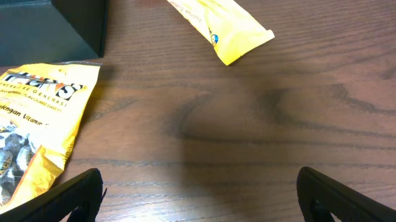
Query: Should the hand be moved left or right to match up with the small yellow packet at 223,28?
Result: right
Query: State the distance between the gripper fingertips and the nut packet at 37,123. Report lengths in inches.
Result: 6.4
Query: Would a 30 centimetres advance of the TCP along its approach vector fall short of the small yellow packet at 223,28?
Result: No
